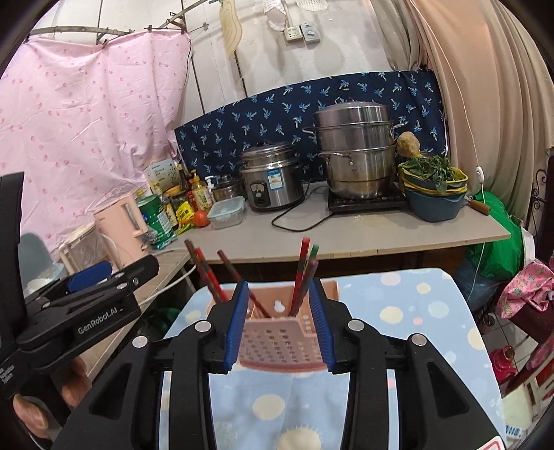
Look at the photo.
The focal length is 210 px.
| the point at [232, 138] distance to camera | 1047 mm. |
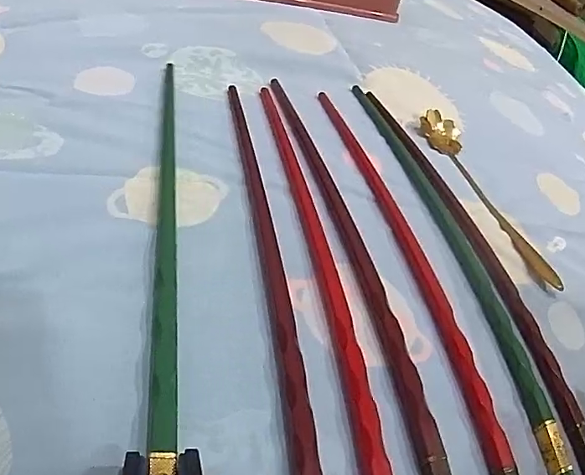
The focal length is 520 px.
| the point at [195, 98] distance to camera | 239 mm. |
